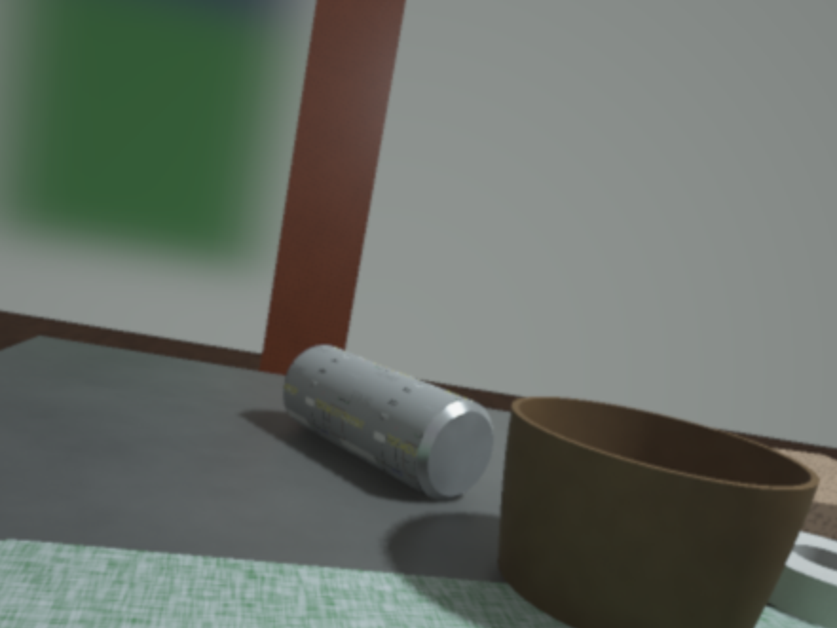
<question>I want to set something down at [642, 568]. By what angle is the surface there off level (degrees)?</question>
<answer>About 83 degrees.</answer>
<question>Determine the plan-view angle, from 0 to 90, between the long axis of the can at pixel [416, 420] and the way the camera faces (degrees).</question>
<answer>About 42 degrees.</answer>
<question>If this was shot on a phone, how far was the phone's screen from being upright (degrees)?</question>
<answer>About 5 degrees.</answer>
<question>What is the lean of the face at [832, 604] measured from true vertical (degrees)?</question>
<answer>About 0 degrees.</answer>
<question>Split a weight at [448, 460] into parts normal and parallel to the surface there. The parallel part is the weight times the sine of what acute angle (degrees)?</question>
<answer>About 90 degrees.</answer>
